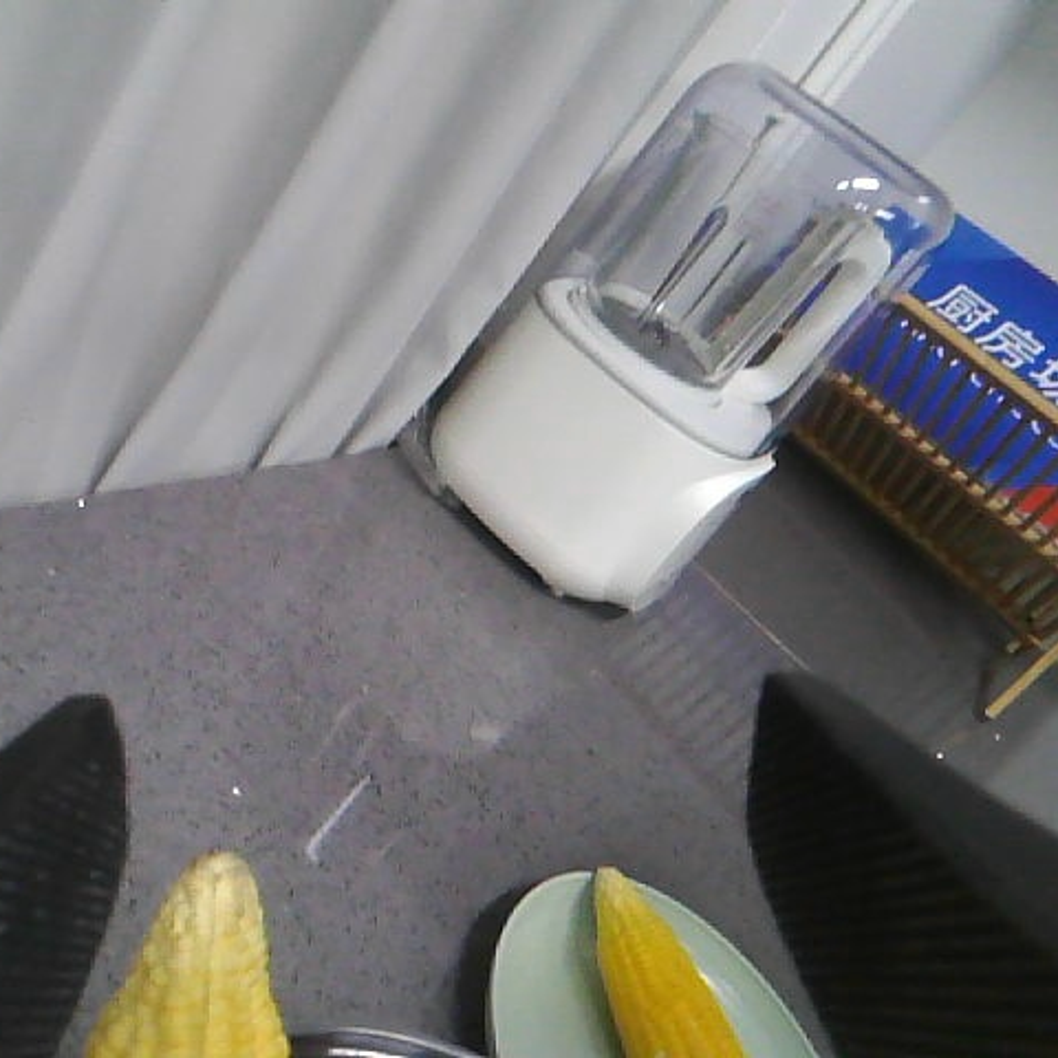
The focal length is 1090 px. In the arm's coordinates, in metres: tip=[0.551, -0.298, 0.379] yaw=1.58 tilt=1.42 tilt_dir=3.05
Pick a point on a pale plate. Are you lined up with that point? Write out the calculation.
Pale plate: pixel (545, 986)
Going straight down, the gripper lands: below the image
Offset right in the image ≈ 0.237 m
Offset up in the image ≈ 0.210 m
Image right, in the arm's axes = (cos(yaw), sin(yaw)) = (cos(1.58), sin(1.58)) = (-0.009, 1.000)
Image up, in the arm's axes = (-sin(yaw), cos(yaw)) = (-1.000, -0.009)
Move = offset right × image right + offset up × image up = 0.237 × (-0.009, 1.000) + 0.210 × (-1.000, -0.009) = (-0.212, 0.235) m
New position = tip + move = (0.551, -0.298) + (-0.212, 0.235) = (0.339, -0.063) m
Length of the move = √((-0.212)² + 0.235²) = 0.316 m
Lined up (within 0.02 m)? 0.316 ≥ 0.02, so no
